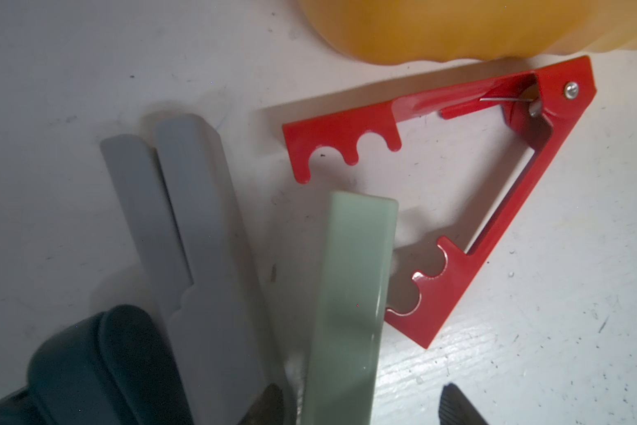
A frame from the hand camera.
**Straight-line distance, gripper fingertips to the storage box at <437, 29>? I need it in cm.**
approximately 12 cm

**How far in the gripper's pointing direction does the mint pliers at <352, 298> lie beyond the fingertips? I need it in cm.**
approximately 2 cm

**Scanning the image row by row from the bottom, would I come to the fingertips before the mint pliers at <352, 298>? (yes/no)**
yes

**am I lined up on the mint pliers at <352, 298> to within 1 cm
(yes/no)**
no

